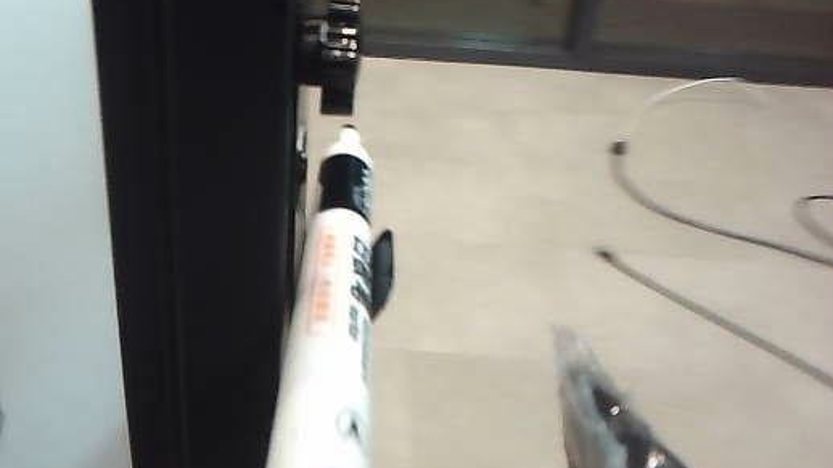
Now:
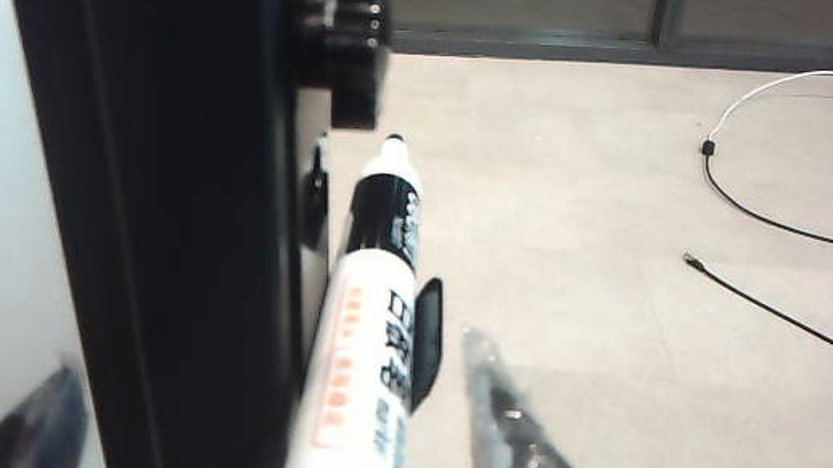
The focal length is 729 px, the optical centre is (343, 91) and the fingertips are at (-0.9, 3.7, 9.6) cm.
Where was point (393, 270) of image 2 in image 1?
[355, 223]
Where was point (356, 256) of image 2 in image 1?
[326, 213]
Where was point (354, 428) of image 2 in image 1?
[335, 323]
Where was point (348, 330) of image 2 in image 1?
[326, 262]
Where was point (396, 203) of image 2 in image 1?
[354, 176]
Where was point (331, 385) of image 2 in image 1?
[317, 297]
